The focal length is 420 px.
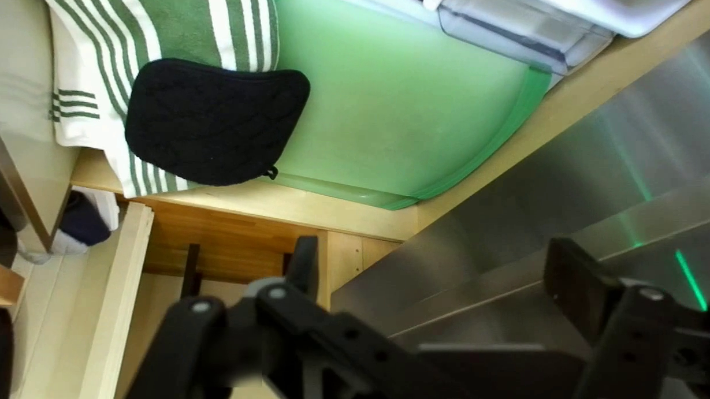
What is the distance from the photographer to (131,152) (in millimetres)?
455

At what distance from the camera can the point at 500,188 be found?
330 mm

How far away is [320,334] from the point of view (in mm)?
89

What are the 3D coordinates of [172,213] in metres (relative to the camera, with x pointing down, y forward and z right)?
(0.063, 1.898, -0.820)

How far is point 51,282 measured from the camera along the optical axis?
5.153ft

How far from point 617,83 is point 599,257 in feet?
1.014

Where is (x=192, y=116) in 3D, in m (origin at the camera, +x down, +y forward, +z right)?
(-0.076, 0.389, -0.149)

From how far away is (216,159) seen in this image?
44.7 cm

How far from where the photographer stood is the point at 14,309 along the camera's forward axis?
1.484 meters

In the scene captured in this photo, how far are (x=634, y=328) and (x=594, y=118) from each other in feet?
0.700

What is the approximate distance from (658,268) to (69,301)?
73.39 inches

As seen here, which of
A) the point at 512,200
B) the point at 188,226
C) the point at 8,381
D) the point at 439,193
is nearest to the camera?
the point at 512,200

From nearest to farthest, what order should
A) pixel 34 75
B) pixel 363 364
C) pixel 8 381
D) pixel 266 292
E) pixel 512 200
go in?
pixel 363 364 → pixel 266 292 → pixel 512 200 → pixel 34 75 → pixel 8 381

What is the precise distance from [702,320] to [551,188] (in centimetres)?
17.7

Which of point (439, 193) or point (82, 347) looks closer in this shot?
point (439, 193)

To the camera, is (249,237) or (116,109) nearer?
(116,109)

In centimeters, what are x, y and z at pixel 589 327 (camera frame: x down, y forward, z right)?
(4.0, 13.2, 7.3)

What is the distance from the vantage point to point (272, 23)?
0.335 meters

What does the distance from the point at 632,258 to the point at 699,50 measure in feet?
0.374

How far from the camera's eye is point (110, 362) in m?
1.549

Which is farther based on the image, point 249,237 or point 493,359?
point 249,237

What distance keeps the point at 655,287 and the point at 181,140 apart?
1.312ft

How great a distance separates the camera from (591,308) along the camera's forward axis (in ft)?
0.429
